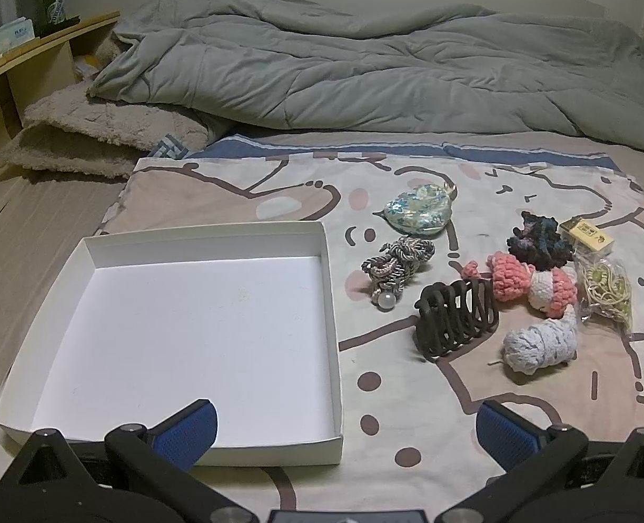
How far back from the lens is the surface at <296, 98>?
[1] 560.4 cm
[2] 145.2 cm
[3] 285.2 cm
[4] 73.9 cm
4

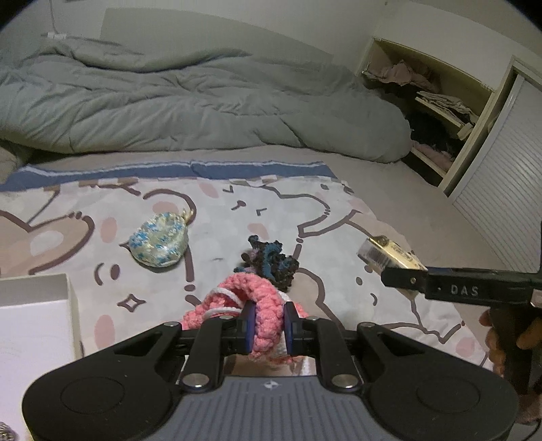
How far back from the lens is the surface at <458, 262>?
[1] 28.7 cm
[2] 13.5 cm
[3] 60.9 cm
3

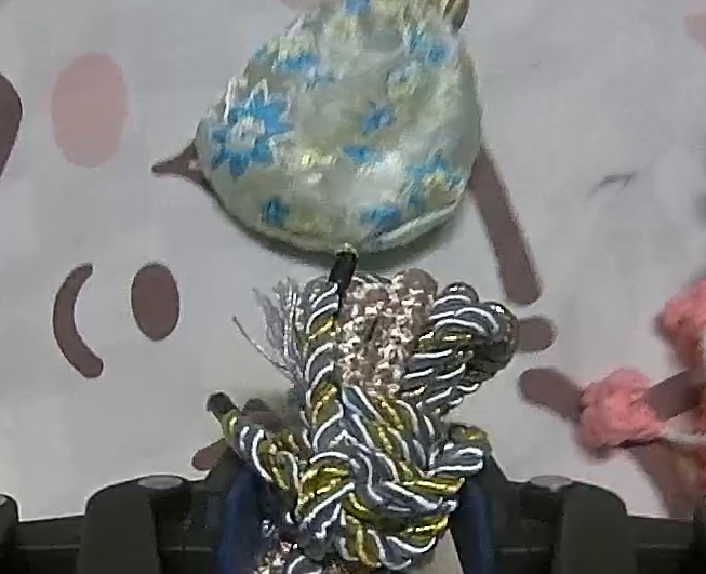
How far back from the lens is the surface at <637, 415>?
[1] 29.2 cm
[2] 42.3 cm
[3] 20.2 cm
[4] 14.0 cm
3

